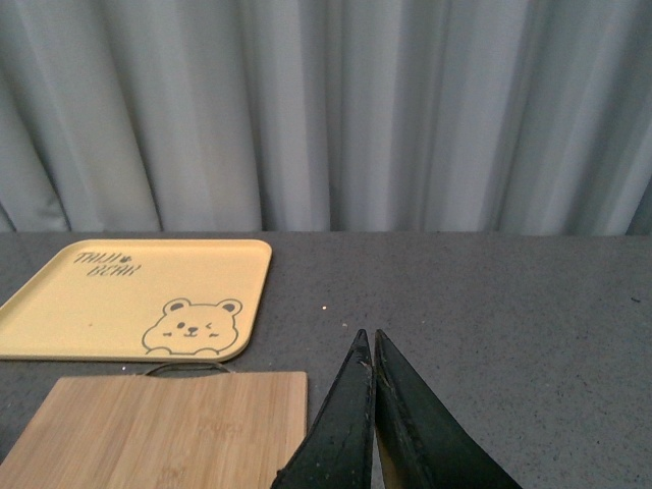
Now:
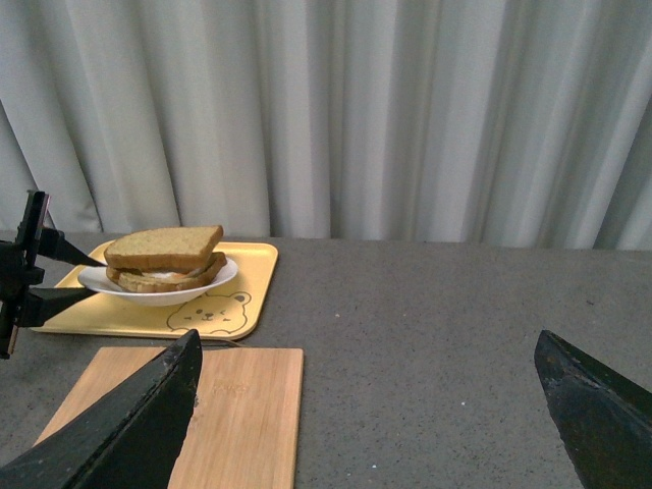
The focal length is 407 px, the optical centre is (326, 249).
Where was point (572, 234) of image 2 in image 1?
[602, 219]
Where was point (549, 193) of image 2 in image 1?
[579, 173]
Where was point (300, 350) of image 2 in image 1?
[302, 374]
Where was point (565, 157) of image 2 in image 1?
[598, 131]
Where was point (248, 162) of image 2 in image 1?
[233, 147]
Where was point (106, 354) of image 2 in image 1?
[65, 387]
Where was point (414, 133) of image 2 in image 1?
[424, 108]
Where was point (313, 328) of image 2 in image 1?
[316, 342]
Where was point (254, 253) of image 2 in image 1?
[244, 251]
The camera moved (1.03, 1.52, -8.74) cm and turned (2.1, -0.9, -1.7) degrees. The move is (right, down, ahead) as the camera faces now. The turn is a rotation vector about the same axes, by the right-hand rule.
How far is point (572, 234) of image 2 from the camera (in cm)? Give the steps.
Same point in image 1: (602, 219)
Lens distortion: small
Corrected for the turn = (602, 219) rotated by (-2.1, 0.9, 1.7) degrees = (612, 242)
Shift in x = 612 - 572 = 40 px
Pixels from centre = 612 - 326 = 286 px
Depth = (focal length * move right - pixels from centre * move ahead) / shift = (407 * 1.03 - 286 * (-8.74)) / 40 = (419.21 - (-2499.64)) / 40 = 2918.85 / 40 = 73.0 cm
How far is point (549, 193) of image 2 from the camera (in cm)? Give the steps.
Same point in image 1: (579, 173)
Lens distortion: small
Corrected for the turn = (579, 173) rotated by (-2.1, 0.9, 1.7) degrees = (588, 195)
Shift in x = 588 - 549 = 39 px
Pixels from centre = 588 - 326 = 262 px
Depth = (focal length * move right - pixels from centre * move ahead) / shift = (407 * 1.03 - 262 * (-8.74)) / 39 = (419.21 - (-2289.88)) / 39 = 2709.09 / 39 = 69.5 cm
